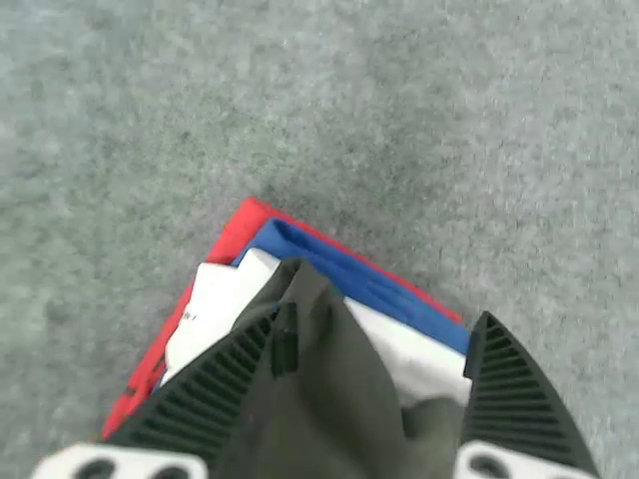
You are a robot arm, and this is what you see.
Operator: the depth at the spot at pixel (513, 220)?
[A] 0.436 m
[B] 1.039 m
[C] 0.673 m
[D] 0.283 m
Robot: D
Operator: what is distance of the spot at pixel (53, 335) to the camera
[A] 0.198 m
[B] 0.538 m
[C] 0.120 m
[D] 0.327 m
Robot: A
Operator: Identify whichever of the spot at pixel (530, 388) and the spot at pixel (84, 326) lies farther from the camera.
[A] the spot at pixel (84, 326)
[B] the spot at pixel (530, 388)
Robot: A
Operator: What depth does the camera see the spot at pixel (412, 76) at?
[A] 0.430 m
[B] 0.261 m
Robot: B
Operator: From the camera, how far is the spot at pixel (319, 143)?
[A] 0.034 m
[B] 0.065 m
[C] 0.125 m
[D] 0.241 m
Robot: D
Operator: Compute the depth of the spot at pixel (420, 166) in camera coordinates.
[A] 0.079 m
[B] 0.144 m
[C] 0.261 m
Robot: C
